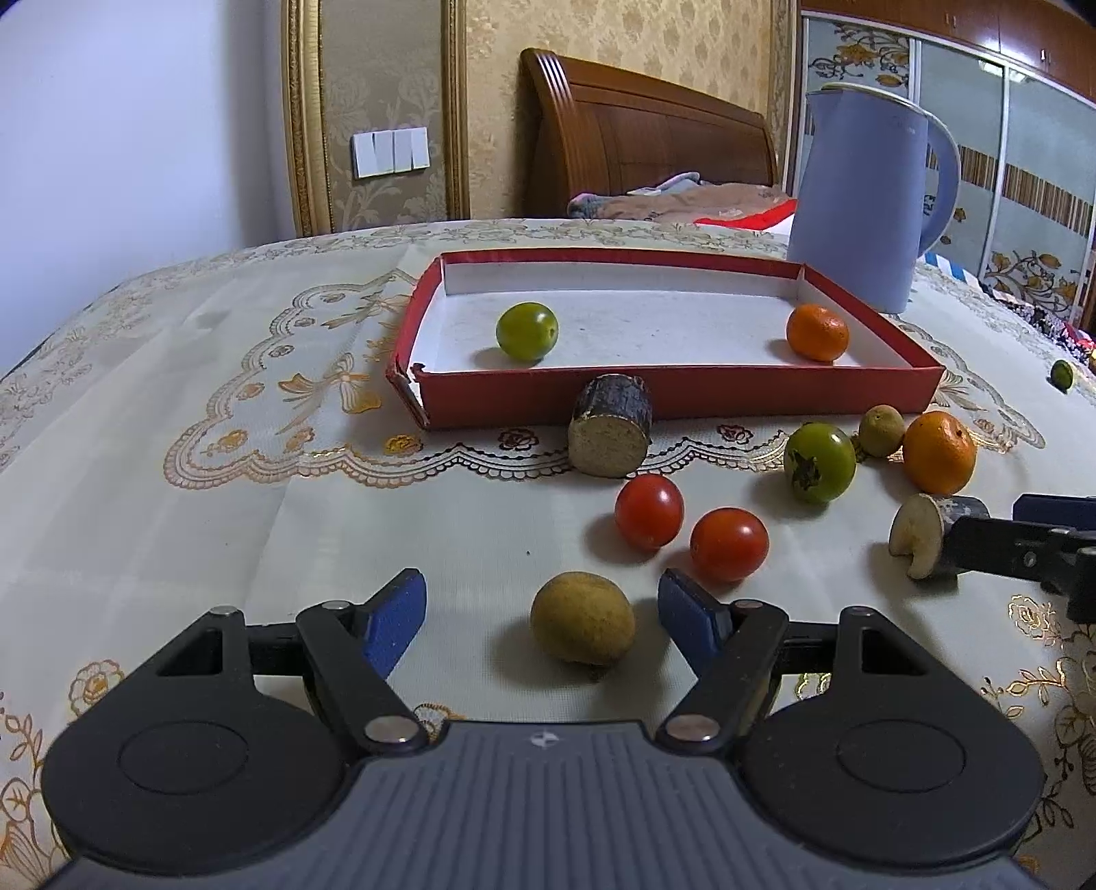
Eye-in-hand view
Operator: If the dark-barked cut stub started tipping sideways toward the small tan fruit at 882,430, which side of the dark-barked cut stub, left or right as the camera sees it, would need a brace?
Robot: right
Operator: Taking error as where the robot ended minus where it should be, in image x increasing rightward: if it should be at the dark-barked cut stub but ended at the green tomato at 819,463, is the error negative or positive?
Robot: positive
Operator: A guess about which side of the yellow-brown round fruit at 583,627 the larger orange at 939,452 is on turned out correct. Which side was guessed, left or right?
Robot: right
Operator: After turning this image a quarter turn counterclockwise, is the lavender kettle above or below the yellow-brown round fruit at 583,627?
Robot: above
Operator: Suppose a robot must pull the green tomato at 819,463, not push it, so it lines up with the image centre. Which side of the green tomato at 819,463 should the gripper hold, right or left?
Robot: left
